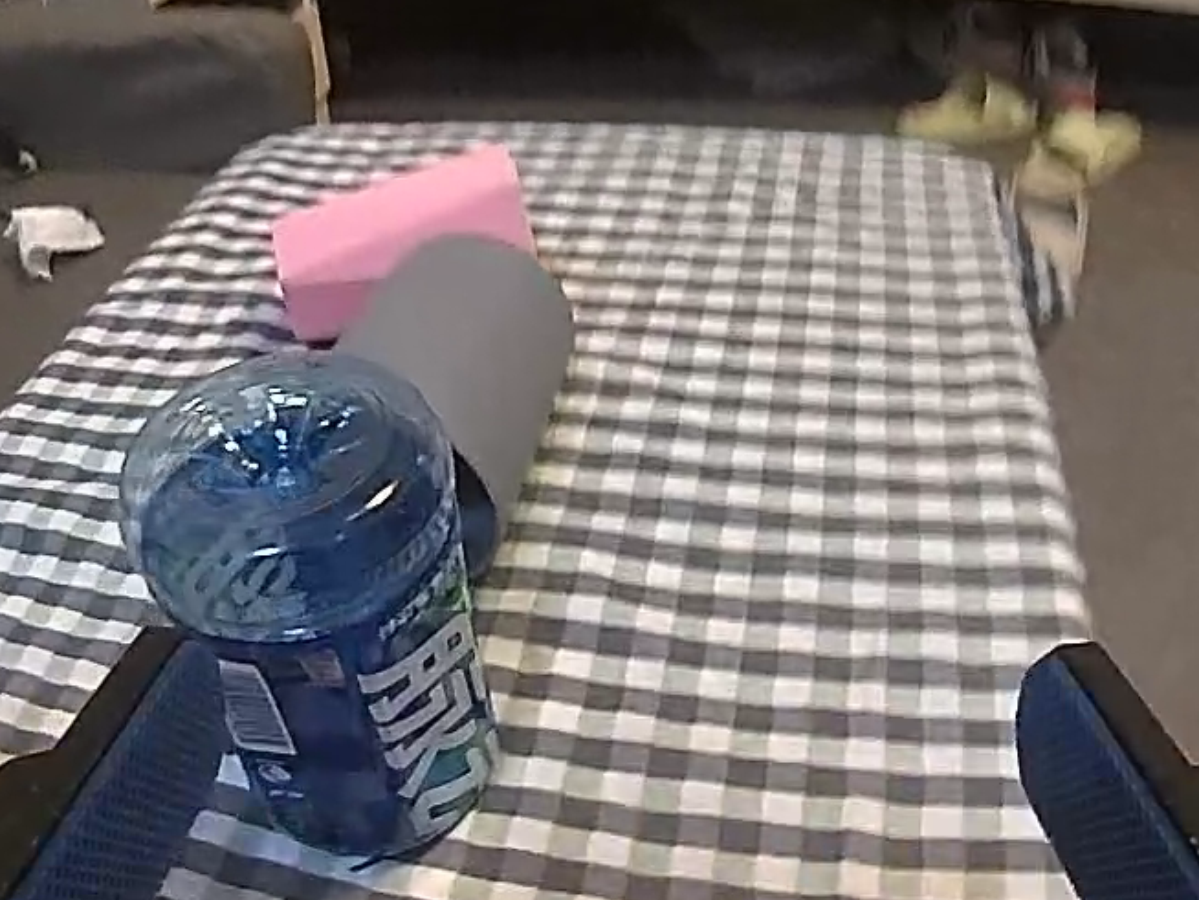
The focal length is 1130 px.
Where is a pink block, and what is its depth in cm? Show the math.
Location: (345, 242)
Endpoints: (283, 287), (520, 199)
Apparent span = √((520 − 283)² + (287 − 199)²) = 253 px
True span ≈ 9.5 cm
Depth = focal length × true span / apparent span = 1130 × 9.5 / 253 = 42.4 cm
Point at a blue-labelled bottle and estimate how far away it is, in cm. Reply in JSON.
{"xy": [283, 499], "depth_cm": 21.4}
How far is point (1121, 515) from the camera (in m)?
1.036
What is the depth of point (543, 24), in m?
2.174
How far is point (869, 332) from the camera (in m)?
0.430
